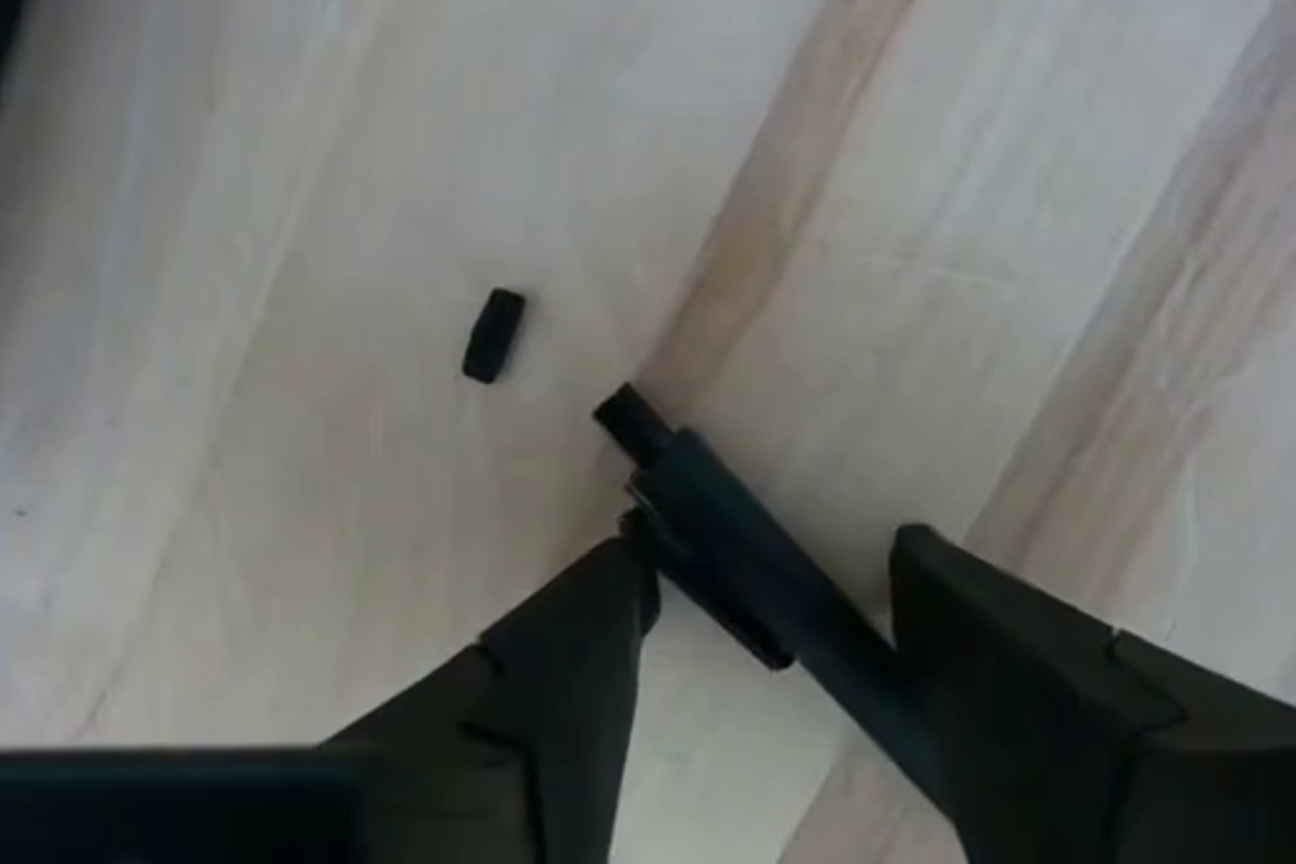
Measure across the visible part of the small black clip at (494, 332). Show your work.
Actual size ≈ 1.1 cm
Endpoints: (477, 379), (510, 291)
Size in the image = √((510 − 477)² + (379 − 291)²) = 94 px
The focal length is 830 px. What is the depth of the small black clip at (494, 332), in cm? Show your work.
Depth = focal length × actual size / size in the image = 830 × 1.1 / 94 = 9.7 cm
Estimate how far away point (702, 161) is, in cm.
9.7
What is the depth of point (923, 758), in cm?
10.4
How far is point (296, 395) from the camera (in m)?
0.10
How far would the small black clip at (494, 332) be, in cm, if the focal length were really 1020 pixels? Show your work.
Depth = focal length × actual size / size in the image = 1020 × 1.1 / 94 = 11.9 cm
